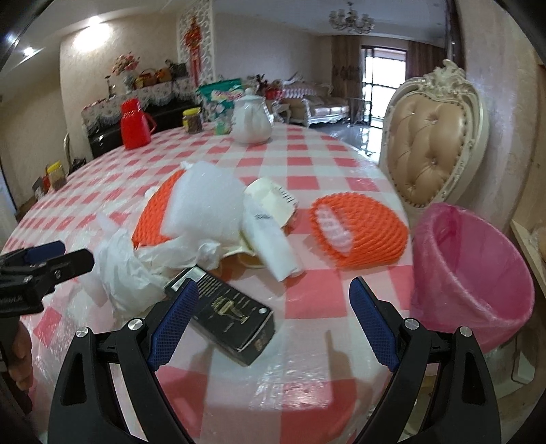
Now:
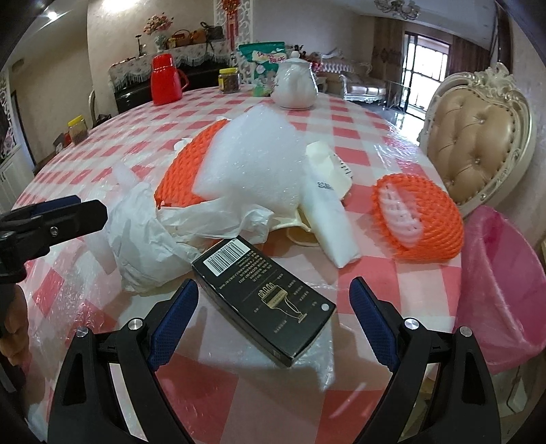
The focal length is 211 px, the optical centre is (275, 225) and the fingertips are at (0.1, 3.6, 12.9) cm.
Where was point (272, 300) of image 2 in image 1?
[221, 309]
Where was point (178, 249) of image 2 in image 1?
[153, 279]
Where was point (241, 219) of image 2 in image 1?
[197, 251]
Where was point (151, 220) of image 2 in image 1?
[131, 258]
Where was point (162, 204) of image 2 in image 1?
[139, 245]
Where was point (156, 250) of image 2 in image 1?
[137, 281]
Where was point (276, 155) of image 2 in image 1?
[217, 199]
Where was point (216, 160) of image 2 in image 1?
[174, 207]
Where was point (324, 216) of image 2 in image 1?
[263, 242]
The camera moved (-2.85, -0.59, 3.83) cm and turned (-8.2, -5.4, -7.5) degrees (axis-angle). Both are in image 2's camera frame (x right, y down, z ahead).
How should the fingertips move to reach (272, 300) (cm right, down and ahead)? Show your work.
Same point in image 1: (221, 309)
Lens distortion: too large to triangulate
Estimated depth ≈ 10.7 cm
Right of the camera ≈ -0.2 cm
Down from the camera ≈ 4.0 cm
Offset = (right, down, depth) − fingertips = (-0.2, 4.0, 10.7) − (0.1, 3.6, 12.9) = (-0.3, 0.4, -2.2) cm
Would the fingertips close on that exact spot? yes
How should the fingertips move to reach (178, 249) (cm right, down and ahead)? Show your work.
Same point in image 1: (153, 279)
Lens distortion: too large to triangulate
Estimated depth ≈ 12.7 cm
Right of the camera ≈ -6.4 cm
Down from the camera ≈ 1.6 cm
Offset = (right, down, depth) − fingertips = (-6.4, 1.6, 12.7) − (0.1, 3.6, 12.9) = (-6.5, -2.0, -0.2) cm
Would the fingertips close on that exact spot? no
